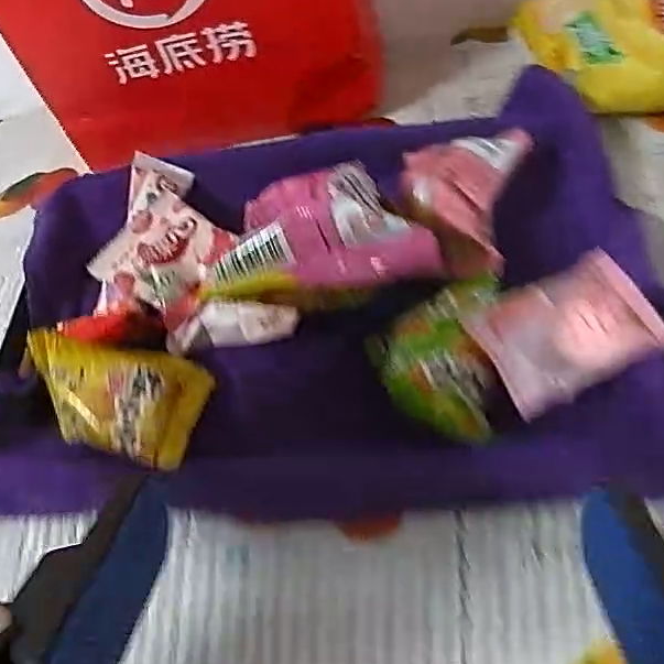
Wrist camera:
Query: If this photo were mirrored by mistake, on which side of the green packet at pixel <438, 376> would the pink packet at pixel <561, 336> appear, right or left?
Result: Left.
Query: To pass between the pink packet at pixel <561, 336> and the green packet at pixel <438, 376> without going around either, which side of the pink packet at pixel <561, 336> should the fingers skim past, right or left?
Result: Left.
